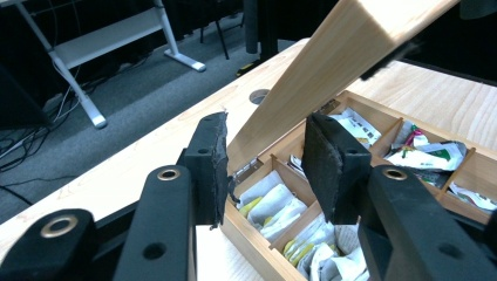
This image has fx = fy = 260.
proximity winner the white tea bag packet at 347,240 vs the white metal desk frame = the white tea bag packet
